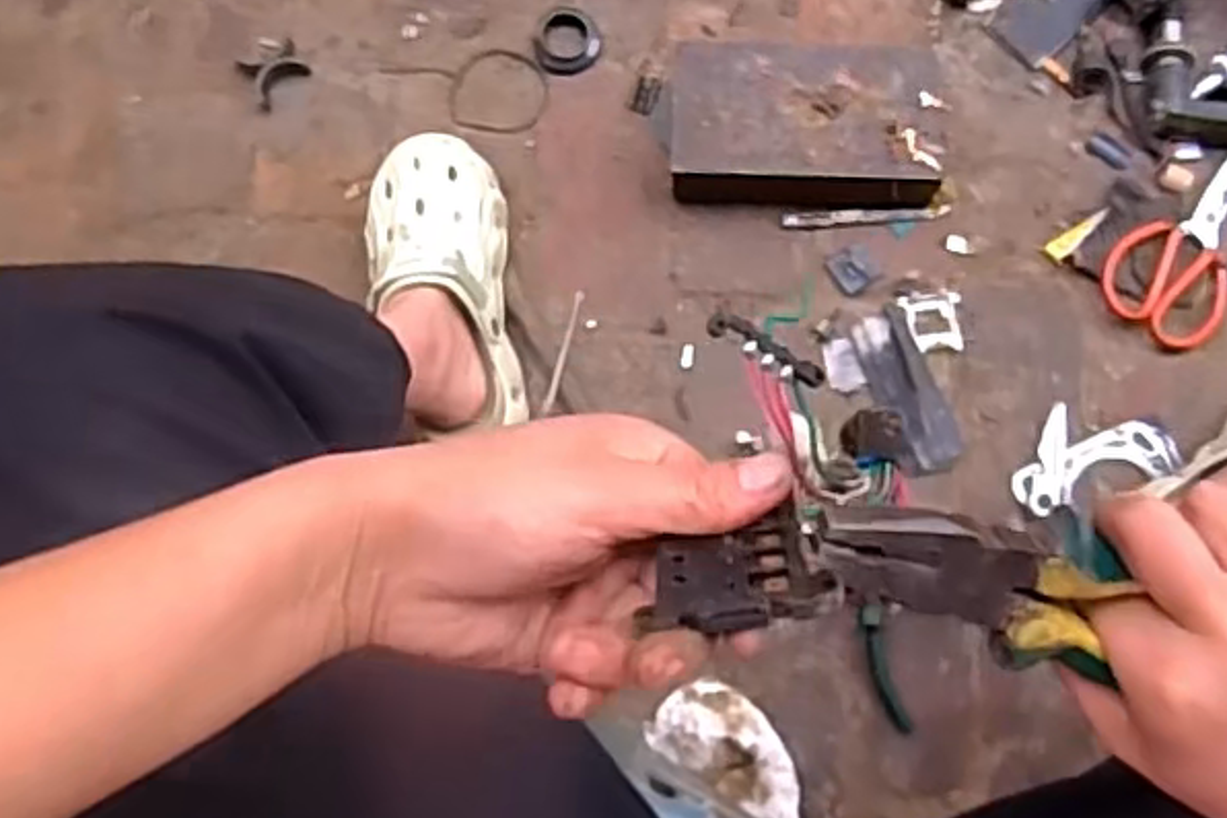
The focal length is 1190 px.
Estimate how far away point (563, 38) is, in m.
1.03
